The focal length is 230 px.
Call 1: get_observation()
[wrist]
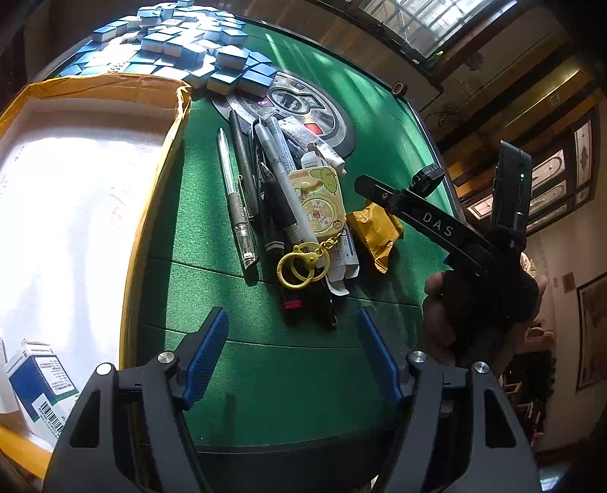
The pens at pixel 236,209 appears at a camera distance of 18.2 cm.
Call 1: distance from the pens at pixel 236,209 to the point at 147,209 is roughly 8.2 cm
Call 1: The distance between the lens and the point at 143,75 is 13.7 cm.
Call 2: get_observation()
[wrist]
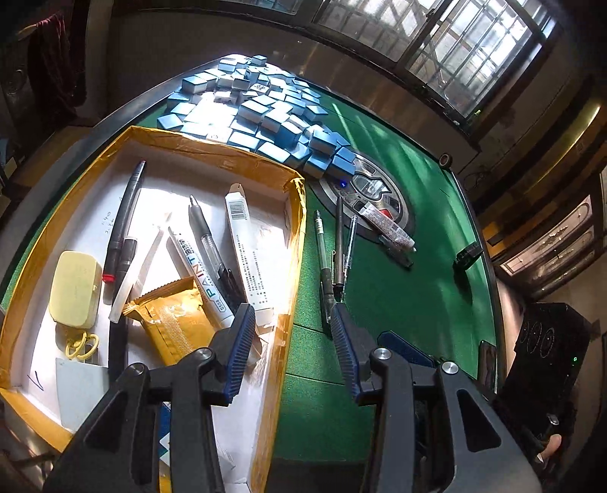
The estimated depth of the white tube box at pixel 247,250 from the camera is 19.2 cm.
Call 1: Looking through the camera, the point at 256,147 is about 20.2 cm away.
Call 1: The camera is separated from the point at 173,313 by 14.3 cm.
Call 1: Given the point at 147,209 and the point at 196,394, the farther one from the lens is the point at 147,209.
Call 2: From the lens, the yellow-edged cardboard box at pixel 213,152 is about 23.6 cm away.
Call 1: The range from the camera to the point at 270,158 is 19.1 cm.
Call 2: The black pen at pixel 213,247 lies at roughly 20.5 cm from the camera.
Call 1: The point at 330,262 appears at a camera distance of 19.1 cm.
